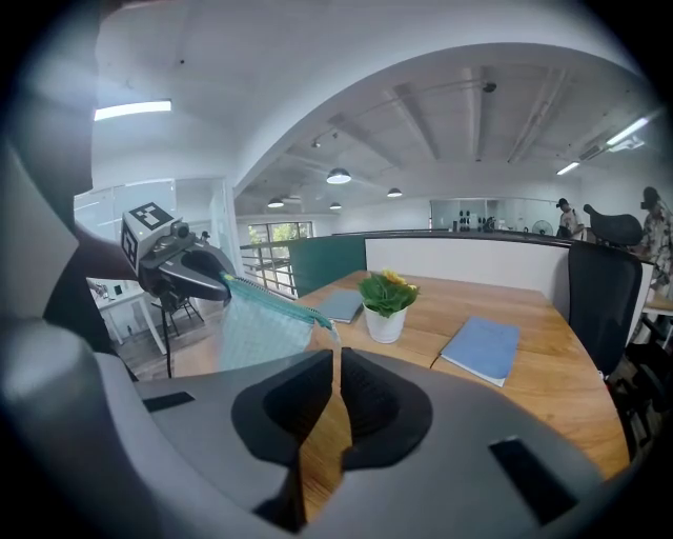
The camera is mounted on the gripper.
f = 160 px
3D distance between the point at 299,340 and the point at 289,208: 17.5 feet.
distance camera to the point at 413,255: 2.6 feet.
the point at 403,155 to the point at 440,254 dist: 15.0 feet.
the point at 289,208 depth estimate: 16.0 feet.
estimated depth of the point at 292,210: 16.2 feet.
